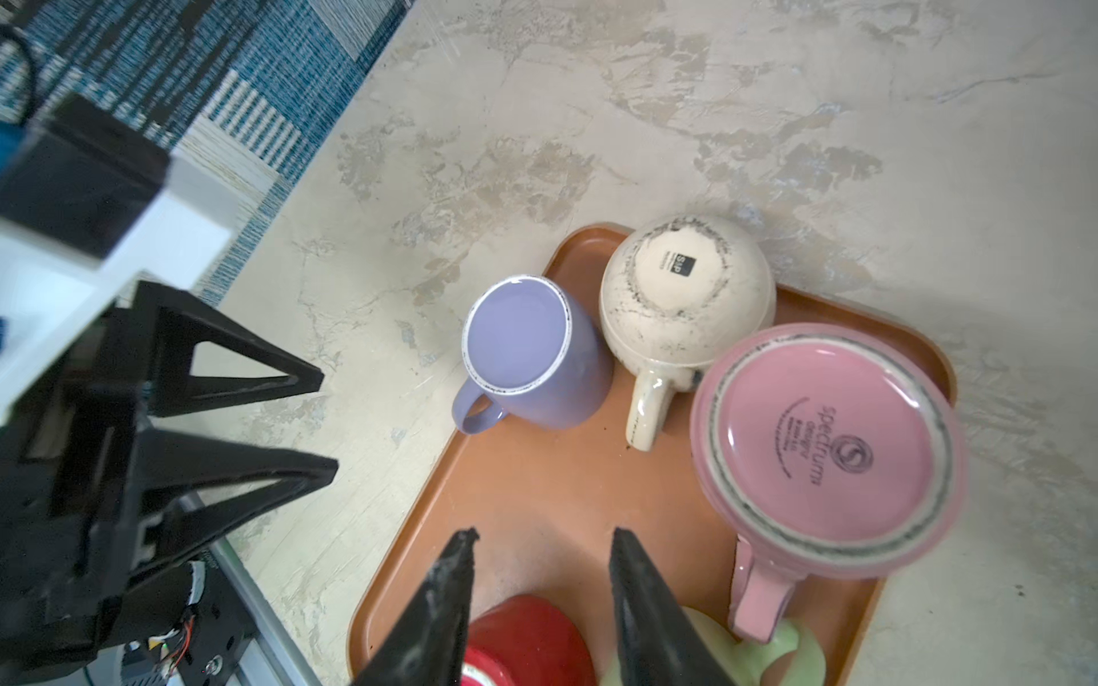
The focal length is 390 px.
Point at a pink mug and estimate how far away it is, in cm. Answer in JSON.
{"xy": [829, 446], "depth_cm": 14.0}
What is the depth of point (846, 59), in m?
0.307
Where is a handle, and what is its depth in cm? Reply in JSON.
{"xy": [653, 391], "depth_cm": 21.5}
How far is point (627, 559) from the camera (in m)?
0.082
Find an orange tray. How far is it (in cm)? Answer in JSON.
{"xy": [543, 489], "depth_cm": 28.5}
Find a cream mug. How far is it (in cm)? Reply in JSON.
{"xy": [688, 296], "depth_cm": 19.9}
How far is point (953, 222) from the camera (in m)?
0.247
